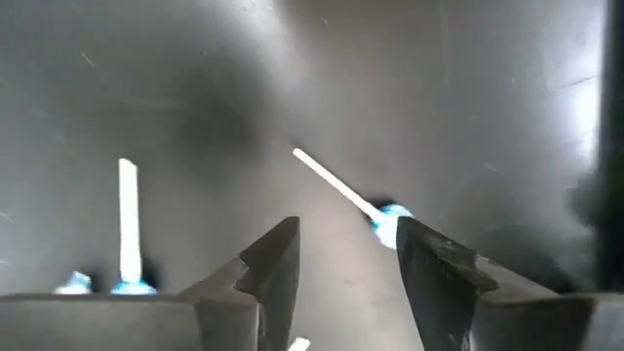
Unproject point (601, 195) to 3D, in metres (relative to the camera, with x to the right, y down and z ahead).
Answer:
(0.189, 0.012, 0.209)

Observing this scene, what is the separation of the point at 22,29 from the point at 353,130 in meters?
0.122

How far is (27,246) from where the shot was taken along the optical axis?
0.403ft

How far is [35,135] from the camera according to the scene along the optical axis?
111mm

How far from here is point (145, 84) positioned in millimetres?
116

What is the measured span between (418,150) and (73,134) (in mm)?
147

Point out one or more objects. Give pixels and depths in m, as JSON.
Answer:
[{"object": "single blue-wrapped lollipop", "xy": [389, 220], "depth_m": 0.163}]

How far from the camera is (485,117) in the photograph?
0.535 ft

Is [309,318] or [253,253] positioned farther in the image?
[309,318]

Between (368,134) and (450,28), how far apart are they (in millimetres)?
60

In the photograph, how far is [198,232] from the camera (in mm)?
140

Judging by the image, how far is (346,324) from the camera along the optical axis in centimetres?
18.4

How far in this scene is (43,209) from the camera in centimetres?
12.0

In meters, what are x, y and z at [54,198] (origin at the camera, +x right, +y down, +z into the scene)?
(-0.100, 0.008, 0.120)

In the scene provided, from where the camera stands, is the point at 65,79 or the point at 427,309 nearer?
the point at 427,309

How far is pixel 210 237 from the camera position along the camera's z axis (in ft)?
0.469

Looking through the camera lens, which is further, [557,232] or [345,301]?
[557,232]
